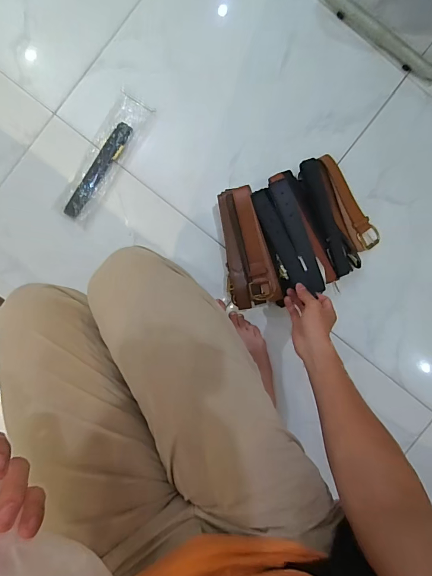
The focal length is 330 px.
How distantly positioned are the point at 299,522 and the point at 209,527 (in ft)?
0.339

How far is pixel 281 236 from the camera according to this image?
0.695 m

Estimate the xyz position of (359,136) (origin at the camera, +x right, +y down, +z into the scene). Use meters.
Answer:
(0.346, -0.365, 0.809)

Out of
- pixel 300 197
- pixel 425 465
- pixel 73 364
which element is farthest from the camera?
pixel 425 465

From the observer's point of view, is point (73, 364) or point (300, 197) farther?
point (300, 197)

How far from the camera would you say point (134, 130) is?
0.780 metres

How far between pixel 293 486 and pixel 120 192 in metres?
0.690

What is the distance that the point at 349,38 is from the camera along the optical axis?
2.626ft

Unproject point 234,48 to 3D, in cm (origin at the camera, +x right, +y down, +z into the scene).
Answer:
(4.4, -56.3, 79.0)

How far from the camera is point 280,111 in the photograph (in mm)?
801

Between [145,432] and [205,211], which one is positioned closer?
[145,432]

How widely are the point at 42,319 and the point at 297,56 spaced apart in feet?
2.681

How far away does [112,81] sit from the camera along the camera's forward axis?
2.555 feet

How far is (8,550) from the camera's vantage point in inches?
9.25

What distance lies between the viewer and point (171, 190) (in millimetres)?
807

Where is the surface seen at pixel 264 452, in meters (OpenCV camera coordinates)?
(0.055, 0.185, 0.377)

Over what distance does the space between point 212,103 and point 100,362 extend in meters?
0.656

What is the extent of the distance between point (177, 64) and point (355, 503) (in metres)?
0.903

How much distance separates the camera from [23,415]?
0.390 meters

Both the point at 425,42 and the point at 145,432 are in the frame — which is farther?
the point at 425,42

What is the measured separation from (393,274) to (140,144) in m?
0.684

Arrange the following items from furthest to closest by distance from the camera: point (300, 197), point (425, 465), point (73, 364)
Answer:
point (425, 465), point (300, 197), point (73, 364)

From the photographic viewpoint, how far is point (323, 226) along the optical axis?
75.4cm
